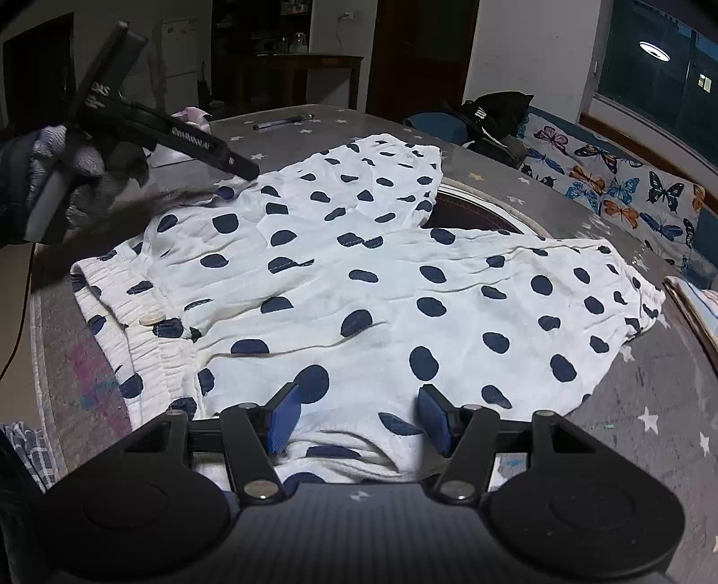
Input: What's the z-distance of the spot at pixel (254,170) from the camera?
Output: Estimated at 11.0in.
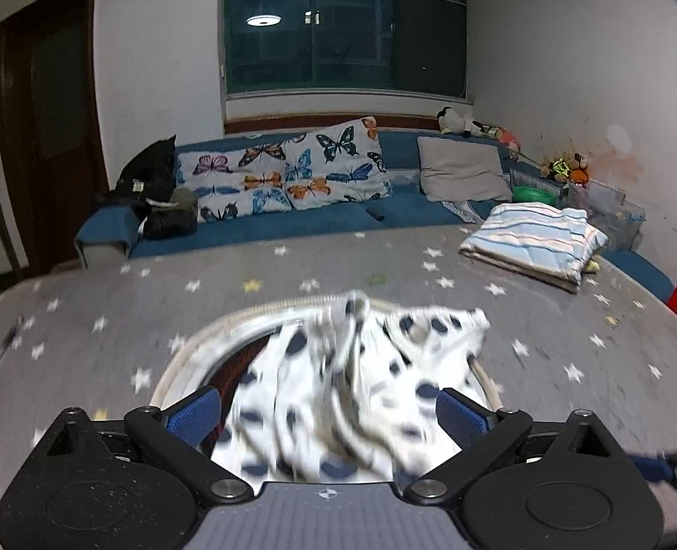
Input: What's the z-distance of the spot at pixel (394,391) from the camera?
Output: Estimated at 10.6in.
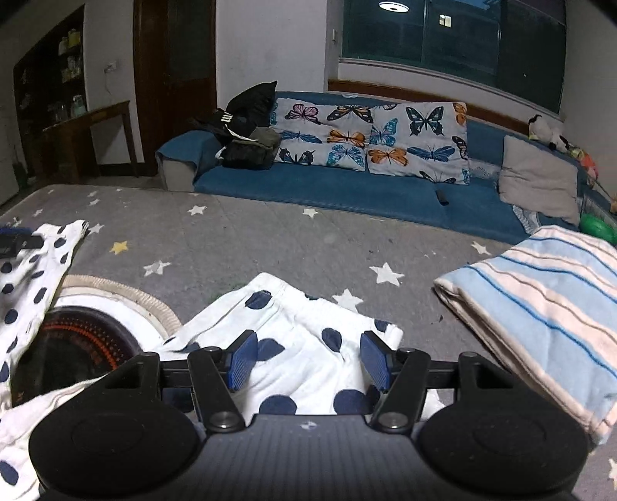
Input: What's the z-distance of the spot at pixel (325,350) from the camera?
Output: Estimated at 6.2in.
